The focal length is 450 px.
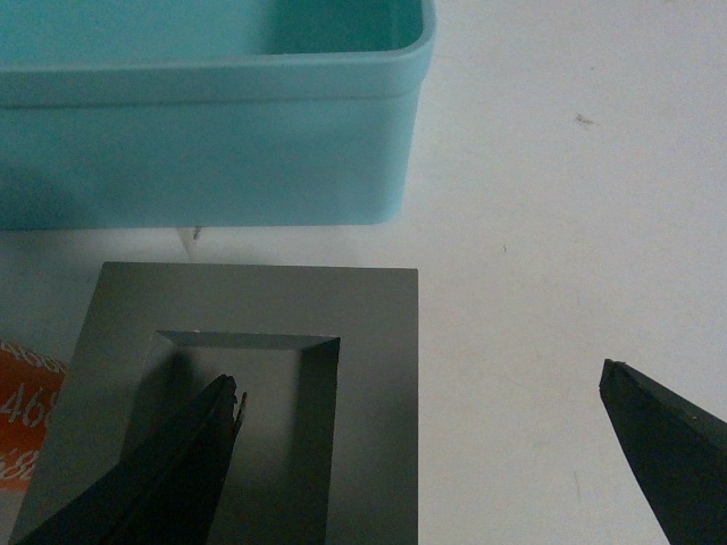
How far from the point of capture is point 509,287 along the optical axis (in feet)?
0.680

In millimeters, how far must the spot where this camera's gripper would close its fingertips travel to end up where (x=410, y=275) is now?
31

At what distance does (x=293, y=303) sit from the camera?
0.119 m

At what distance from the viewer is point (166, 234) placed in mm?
227

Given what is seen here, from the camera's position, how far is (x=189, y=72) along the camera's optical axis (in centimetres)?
12.8

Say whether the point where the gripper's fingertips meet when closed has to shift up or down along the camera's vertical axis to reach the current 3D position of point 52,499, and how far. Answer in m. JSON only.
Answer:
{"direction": "down", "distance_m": 0.029}

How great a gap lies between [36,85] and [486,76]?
0.730 ft

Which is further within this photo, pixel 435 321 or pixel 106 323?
pixel 435 321

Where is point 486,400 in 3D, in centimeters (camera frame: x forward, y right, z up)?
(18.7, 5.1, -5.1)

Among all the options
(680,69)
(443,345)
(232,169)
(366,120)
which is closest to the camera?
(366,120)

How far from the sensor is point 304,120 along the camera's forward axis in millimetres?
147

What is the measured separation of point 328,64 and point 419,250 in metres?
0.109

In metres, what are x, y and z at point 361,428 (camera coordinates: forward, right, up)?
(0.104, -0.001, -0.035)

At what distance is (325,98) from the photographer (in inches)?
5.43

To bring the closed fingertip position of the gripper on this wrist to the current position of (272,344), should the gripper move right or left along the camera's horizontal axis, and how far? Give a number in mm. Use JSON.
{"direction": "left", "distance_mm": 32}

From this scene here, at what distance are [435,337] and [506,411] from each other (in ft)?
0.137

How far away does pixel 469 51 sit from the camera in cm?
27.4

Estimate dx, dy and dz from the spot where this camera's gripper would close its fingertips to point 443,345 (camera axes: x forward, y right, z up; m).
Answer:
(0.097, 0.027, -0.007)

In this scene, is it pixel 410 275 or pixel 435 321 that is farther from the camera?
pixel 435 321

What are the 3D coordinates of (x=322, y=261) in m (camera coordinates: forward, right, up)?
(0.218, -0.020, 0.008)

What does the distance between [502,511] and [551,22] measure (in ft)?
0.923

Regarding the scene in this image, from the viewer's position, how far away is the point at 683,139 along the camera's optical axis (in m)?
0.239

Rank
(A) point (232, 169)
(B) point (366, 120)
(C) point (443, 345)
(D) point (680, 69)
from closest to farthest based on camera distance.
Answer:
1. (B) point (366, 120)
2. (A) point (232, 169)
3. (C) point (443, 345)
4. (D) point (680, 69)

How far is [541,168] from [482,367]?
112 millimetres

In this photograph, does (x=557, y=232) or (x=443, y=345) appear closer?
(x=443, y=345)

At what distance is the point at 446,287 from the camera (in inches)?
8.22
